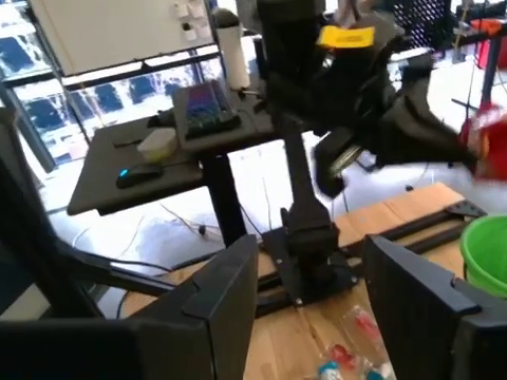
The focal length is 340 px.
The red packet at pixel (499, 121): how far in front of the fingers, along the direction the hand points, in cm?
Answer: In the gripper's forward direction, the gap from the tips to the red packet at pixel (499, 121) measures 14.4 centimetres.
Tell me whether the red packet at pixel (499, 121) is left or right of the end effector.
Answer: To bring the tool in line with the red packet at pixel (499, 121), nudge it right.
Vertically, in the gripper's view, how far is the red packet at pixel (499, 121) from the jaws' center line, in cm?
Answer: The vertical component of the red packet at pixel (499, 121)'s offset from the gripper axis, in the wrist image, is 1.7 centimetres up.
